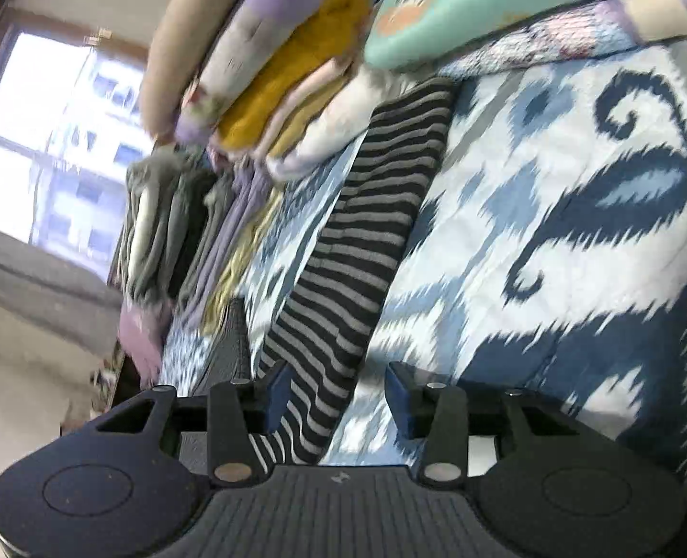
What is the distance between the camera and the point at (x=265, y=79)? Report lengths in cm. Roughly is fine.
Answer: 27 cm
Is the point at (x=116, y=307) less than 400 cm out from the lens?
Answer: yes
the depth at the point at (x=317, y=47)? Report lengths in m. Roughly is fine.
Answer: 0.24 m
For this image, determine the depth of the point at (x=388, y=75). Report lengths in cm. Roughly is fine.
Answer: 27 cm
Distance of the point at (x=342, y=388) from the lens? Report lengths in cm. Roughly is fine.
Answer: 18 cm
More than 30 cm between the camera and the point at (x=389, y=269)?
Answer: no
